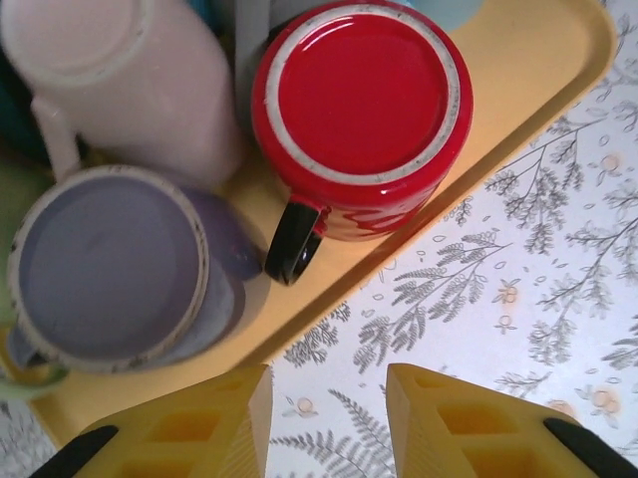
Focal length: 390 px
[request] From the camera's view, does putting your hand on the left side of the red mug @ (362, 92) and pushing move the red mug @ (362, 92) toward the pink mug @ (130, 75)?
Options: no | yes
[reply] no
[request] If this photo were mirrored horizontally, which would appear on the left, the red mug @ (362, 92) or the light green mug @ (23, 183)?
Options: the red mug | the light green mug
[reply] the red mug
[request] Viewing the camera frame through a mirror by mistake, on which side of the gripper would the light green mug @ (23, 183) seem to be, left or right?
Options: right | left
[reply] right
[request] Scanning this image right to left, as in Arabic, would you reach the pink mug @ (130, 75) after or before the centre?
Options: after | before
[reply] after
